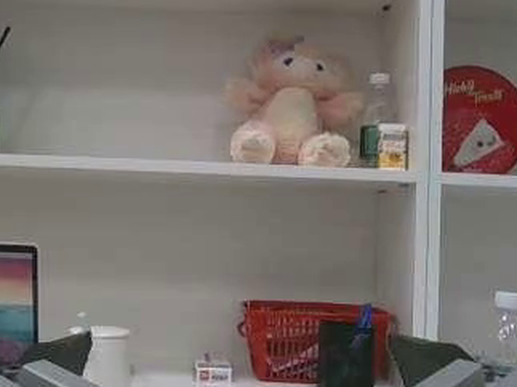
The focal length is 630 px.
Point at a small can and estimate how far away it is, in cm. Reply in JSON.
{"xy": [394, 139], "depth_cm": 100.6}
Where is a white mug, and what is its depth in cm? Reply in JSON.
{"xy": [109, 371], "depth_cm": 83.1}
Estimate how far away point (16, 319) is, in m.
0.88
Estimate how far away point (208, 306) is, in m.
1.19
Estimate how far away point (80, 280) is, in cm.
119.2
